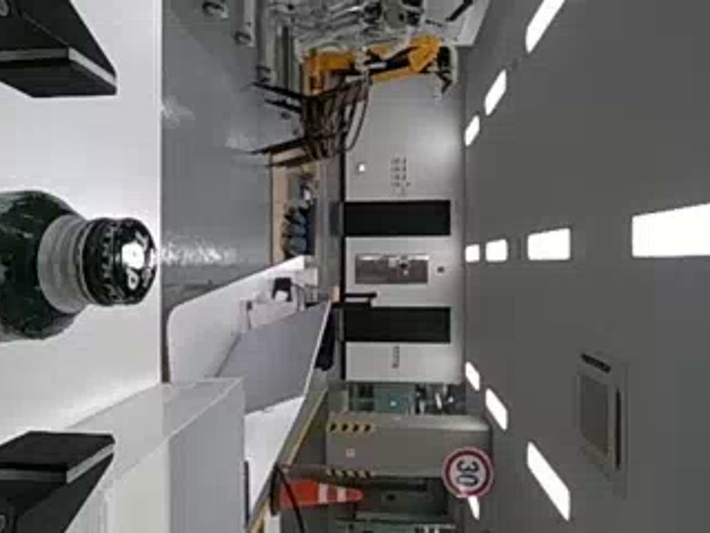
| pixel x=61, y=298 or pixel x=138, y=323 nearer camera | pixel x=61, y=298 |
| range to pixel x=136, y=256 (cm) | 19.7 |
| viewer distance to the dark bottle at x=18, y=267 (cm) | 17.9 |
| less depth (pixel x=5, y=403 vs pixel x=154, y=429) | pixel x=5, y=403 |
